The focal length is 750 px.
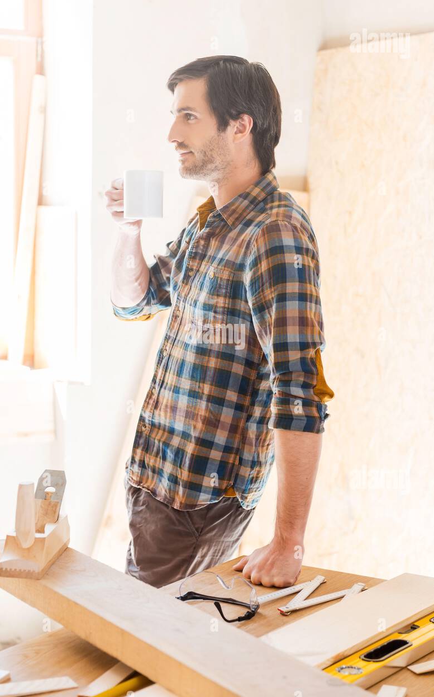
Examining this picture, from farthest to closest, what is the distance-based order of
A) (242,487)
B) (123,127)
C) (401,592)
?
(123,127) > (242,487) > (401,592)

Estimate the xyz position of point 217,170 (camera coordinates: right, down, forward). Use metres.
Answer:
(0.00, -0.39, 1.66)

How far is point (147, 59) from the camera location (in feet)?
8.11

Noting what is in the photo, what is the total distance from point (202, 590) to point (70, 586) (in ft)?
0.89

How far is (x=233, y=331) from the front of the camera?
5.04 ft

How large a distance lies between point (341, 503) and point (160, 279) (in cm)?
131

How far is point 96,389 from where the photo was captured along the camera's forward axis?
2548 millimetres

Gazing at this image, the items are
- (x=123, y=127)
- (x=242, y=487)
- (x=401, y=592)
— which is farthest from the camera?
(x=123, y=127)

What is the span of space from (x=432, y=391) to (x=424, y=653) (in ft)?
4.85

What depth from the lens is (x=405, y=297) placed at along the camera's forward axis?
8.37 ft

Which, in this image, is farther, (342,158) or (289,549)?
(342,158)

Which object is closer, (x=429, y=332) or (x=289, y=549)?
(x=289, y=549)

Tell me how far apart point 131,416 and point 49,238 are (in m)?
0.68

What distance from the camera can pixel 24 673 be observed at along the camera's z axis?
3.35 ft

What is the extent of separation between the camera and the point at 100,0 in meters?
2.36

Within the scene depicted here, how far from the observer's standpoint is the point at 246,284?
148 centimetres

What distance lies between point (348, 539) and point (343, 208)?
1.21m

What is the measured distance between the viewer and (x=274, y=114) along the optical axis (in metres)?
1.71

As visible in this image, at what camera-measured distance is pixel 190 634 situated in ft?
3.23

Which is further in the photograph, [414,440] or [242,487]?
[414,440]

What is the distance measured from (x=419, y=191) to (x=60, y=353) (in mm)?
1326

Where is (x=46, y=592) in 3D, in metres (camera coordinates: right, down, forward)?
(-0.25, 0.36, 1.11)

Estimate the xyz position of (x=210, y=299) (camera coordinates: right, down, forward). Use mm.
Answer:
(-14, -101, 1565)
